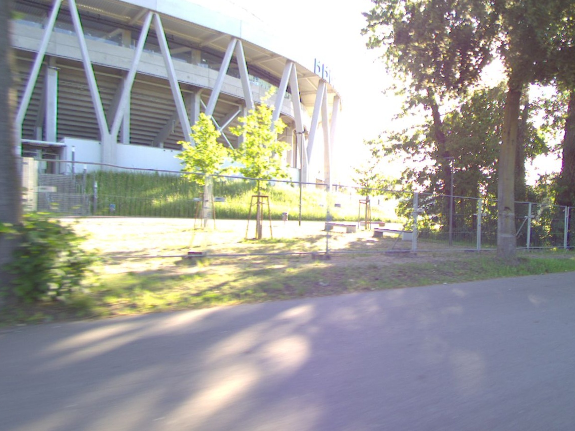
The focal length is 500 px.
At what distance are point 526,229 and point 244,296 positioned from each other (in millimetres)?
18562

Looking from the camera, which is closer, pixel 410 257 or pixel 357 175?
pixel 410 257

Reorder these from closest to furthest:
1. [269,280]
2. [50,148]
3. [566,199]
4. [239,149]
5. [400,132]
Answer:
[269,280]
[239,149]
[566,199]
[400,132]
[50,148]

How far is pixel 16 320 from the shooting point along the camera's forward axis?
18.8ft

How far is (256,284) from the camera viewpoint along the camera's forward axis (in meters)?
8.21

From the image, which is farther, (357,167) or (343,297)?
(357,167)

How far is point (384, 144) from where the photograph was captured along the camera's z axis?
3185cm

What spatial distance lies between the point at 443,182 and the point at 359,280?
67.0 feet

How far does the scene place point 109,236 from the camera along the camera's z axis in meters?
18.7

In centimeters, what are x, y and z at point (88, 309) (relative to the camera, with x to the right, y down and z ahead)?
(-234, 107, 618)

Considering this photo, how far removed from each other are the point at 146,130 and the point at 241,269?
6535 cm

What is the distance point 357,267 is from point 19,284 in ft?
21.5

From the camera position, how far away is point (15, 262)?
5959 mm

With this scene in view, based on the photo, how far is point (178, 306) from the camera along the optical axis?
675cm

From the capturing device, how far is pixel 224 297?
7.42m

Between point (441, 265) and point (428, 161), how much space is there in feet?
60.8

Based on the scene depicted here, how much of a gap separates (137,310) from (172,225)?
21.2 metres

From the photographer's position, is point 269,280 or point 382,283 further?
point 382,283

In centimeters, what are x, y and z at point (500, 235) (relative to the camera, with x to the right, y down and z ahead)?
(598, 54, 1350)

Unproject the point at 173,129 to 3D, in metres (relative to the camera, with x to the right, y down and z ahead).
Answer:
(-15.66, -11.56, 72.13)

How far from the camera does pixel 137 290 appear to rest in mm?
7160

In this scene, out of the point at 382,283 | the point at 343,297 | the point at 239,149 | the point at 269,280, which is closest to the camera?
the point at 343,297

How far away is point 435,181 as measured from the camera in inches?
1043
